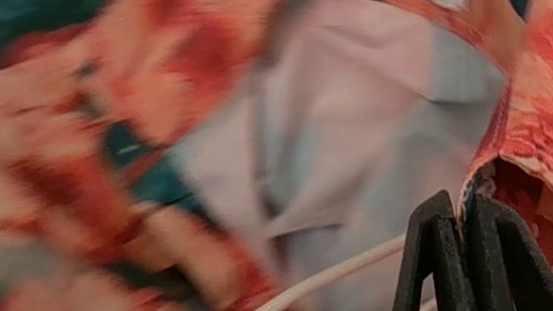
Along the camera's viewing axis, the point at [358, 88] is 33.2 centimeters out.
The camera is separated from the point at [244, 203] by 33.4 centimeters.
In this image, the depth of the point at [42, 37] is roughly 38.0 centimeters.
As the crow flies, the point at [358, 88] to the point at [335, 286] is 9.7 centimeters.
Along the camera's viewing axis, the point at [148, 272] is 32.7 centimeters out.
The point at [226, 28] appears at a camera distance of 32.8 centimeters.
